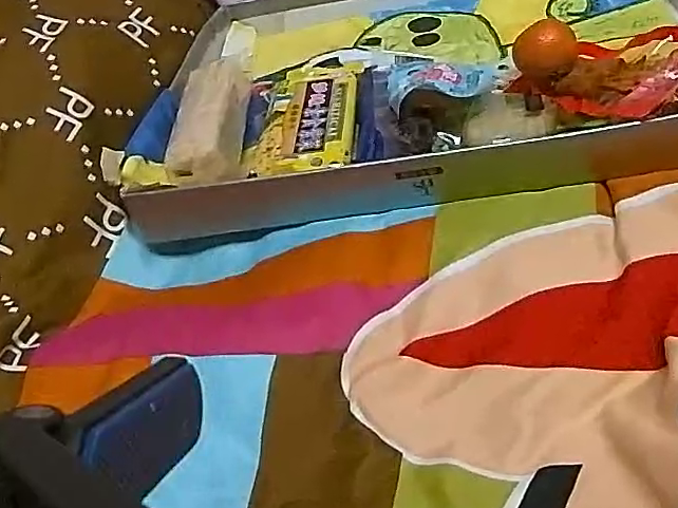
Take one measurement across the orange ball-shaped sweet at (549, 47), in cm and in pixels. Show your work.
Actual span ≈ 3.9 cm
Edges: (520, 73), (571, 29)
Span in pixels = √((571 - 520)² + (73 - 29)²) = 67 px
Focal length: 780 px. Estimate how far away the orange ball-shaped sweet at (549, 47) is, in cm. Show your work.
Distance from the camera = focal length × actual span / span in pixels = 780 × 3.9 / 67 = 45.4 cm
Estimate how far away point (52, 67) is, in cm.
45.0
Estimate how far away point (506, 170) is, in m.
0.395
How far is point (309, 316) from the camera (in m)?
0.353
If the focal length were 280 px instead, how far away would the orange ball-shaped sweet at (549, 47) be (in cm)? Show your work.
Distance from the camera = focal length × actual span / span in pixels = 280 × 3.9 / 67 = 16.3 cm
